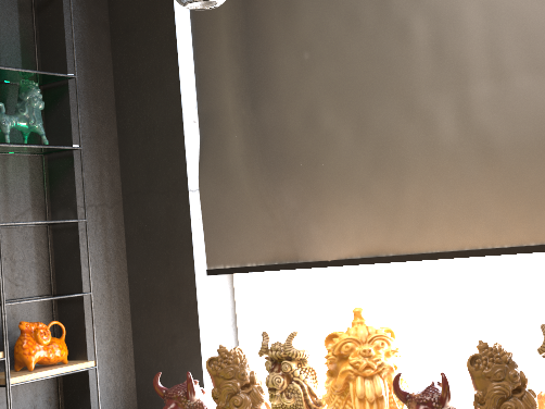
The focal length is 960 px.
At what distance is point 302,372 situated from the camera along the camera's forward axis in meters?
3.48

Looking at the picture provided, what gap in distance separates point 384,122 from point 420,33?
0.39 metres

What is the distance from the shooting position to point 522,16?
3574 mm

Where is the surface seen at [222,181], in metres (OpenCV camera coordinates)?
(-0.23, -0.11, 4.44)

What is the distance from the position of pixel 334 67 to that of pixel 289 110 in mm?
284

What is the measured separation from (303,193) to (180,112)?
82 cm

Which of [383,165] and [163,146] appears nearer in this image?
[383,165]

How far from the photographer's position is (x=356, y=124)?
401 centimetres

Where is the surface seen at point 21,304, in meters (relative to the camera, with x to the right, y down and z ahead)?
(-1.15, 0.45, 4.51)

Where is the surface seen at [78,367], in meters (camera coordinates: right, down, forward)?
(-0.87, 0.73, 4.40)

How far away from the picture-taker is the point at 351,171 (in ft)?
13.2

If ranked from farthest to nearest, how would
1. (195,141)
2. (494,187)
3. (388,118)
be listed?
(195,141) > (388,118) > (494,187)

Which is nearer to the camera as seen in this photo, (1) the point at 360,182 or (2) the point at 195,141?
(1) the point at 360,182

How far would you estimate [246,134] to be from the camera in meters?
4.38

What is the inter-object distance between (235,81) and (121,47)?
746mm

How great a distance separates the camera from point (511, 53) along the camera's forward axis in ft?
11.8

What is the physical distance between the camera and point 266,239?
4306 millimetres

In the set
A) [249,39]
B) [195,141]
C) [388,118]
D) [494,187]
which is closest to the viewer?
[494,187]

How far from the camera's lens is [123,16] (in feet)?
15.8

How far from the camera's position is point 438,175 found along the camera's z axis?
3.79 m

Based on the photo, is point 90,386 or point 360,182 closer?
point 360,182

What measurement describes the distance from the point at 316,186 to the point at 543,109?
40.9 inches

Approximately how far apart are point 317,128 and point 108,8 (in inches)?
56.5
